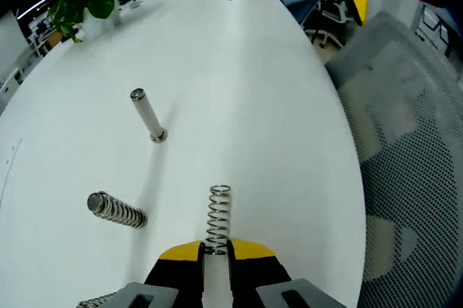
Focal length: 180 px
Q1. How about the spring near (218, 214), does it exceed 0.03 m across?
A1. Nope.

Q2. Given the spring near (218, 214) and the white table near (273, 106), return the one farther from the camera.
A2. The white table is more distant.

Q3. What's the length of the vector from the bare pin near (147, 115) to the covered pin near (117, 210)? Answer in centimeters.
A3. Somewhere around 8.0 cm.

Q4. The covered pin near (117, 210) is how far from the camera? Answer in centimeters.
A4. Somewhere near 9.8 cm.

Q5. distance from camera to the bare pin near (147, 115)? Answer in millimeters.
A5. Roughly 137 mm.

